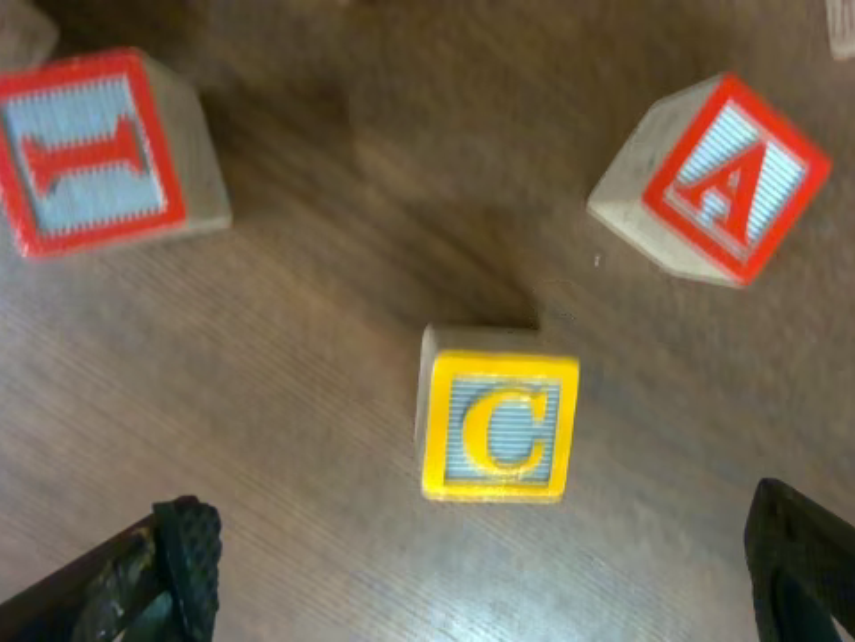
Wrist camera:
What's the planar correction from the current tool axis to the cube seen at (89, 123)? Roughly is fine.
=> Left: 0.06 m, up: 0.06 m.
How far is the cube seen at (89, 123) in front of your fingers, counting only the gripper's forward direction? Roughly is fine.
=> About 0.03 m.
